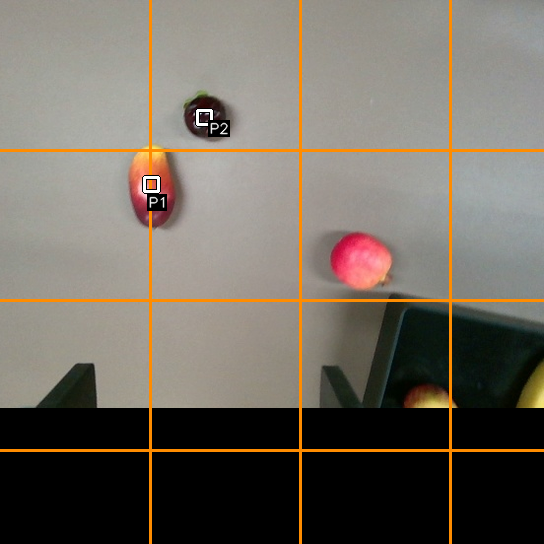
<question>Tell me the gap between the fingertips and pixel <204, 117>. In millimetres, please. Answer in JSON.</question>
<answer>{"estimate_mm": 437}</answer>
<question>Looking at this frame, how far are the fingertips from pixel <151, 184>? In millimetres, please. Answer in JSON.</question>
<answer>{"estimate_mm": 425}</answer>
